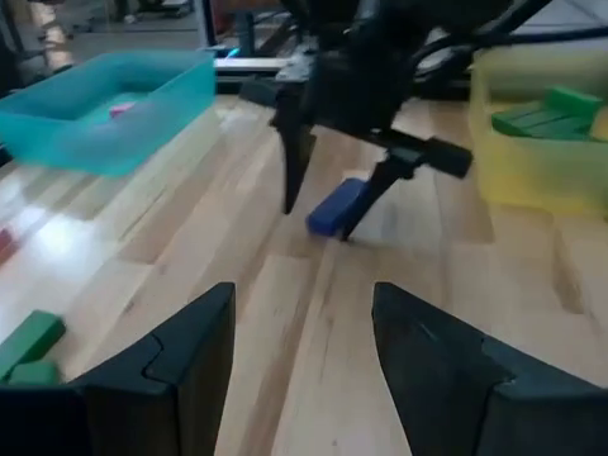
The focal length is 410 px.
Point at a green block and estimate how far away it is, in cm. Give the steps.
Position in the image: (36, 373)
Opposite edges: (12, 372), (58, 372)
Size in the image = 58 − 12 = 46 px
Physical size ≈ 2.7 cm
Depth = focal length × physical size / size in the image = 410 × 2.7 / 46 = 24.1 cm
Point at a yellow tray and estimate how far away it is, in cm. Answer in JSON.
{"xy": [607, 177], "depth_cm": 31.7}
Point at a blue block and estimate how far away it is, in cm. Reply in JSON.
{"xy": [326, 219], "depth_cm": 34.3}
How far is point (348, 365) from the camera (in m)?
0.249
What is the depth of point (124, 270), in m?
0.332
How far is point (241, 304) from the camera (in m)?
0.294
